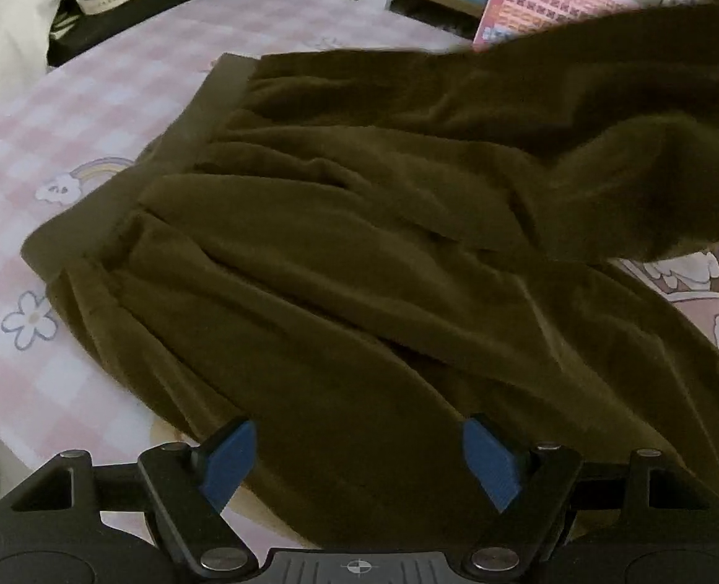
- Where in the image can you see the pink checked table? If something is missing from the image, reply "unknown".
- (68, 102)
